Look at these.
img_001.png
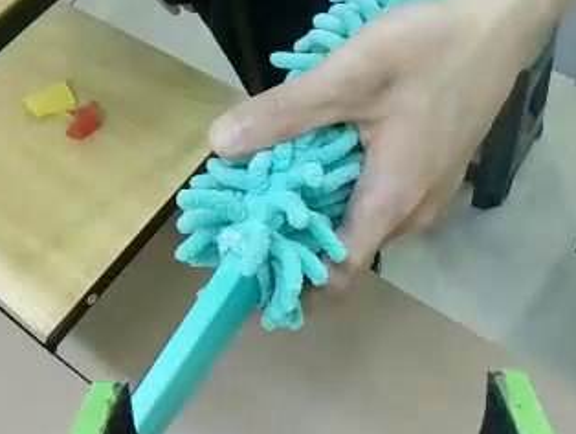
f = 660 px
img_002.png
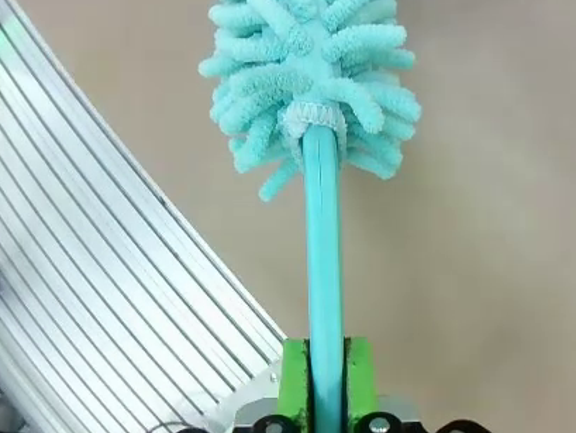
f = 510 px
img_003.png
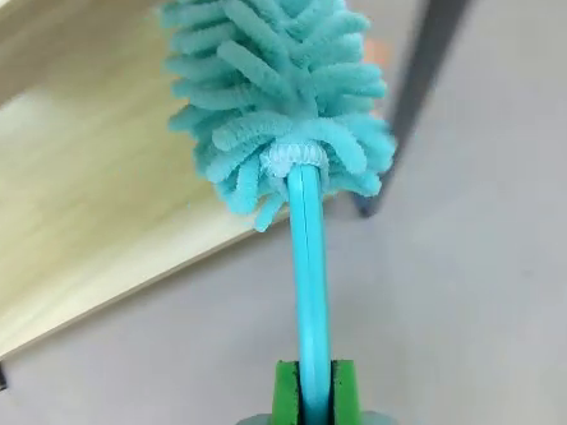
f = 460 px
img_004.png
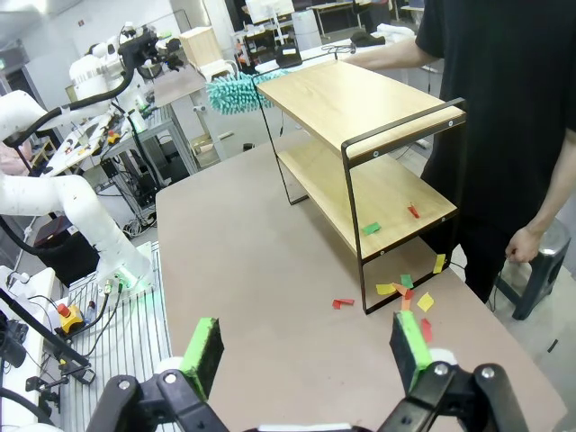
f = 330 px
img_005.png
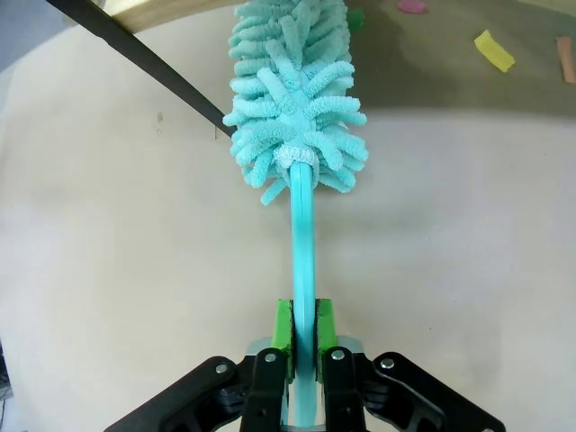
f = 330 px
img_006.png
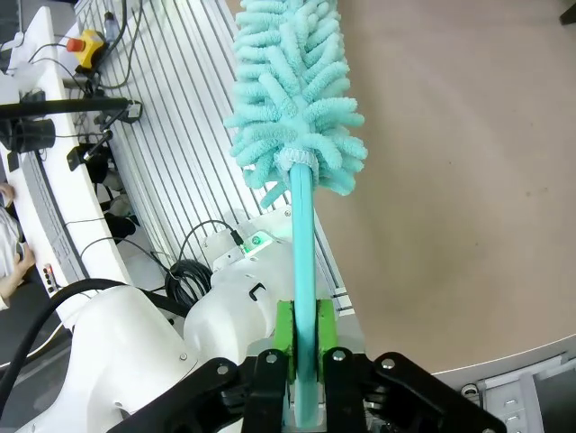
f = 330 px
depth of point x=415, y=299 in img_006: 0.394 m
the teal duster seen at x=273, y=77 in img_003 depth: 0.139 m
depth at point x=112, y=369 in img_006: 0.273 m
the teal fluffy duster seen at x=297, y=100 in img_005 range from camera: 0.135 m
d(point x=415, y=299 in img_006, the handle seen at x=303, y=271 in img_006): 0.318 m
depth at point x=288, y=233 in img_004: 0.803 m
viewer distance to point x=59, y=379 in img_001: 0.507 m
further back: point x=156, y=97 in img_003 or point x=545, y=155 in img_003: point x=545, y=155 in img_003
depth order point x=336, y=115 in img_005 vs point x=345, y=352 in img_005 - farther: point x=336, y=115 in img_005
